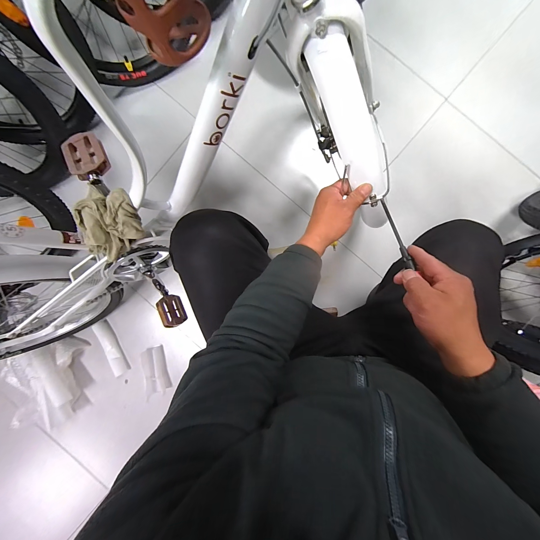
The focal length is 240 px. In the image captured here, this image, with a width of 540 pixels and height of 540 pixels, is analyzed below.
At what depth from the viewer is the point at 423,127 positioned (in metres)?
0.816

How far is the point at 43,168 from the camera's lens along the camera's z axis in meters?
0.744

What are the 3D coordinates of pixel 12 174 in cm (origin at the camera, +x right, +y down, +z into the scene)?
(-58.0, -21.6, 55.1)

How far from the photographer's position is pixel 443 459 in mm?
217

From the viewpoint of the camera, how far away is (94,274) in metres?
0.526

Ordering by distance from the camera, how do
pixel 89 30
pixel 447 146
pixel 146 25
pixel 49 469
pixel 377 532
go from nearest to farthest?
pixel 377 532, pixel 146 25, pixel 89 30, pixel 447 146, pixel 49 469

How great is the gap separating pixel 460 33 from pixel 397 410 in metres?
1.207

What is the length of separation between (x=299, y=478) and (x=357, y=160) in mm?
411

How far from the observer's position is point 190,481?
178mm

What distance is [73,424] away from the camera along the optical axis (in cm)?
85.0

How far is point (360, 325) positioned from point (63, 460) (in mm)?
1265

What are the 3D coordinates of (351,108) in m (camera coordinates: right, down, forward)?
(0.120, -0.239, 0.362)

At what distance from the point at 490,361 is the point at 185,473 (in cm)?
34.2

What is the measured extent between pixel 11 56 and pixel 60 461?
4.389 feet

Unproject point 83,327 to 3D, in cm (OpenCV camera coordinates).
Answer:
(-68.3, 21.1, 89.2)

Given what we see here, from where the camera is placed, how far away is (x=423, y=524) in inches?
7.08

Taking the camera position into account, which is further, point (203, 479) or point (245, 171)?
point (245, 171)

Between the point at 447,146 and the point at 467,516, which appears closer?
the point at 467,516

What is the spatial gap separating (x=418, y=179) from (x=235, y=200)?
2.088 feet

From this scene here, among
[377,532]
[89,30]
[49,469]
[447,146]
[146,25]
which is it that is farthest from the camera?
[49,469]

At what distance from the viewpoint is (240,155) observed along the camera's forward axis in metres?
0.816

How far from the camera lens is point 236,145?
80.6 centimetres

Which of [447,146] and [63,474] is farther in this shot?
[63,474]
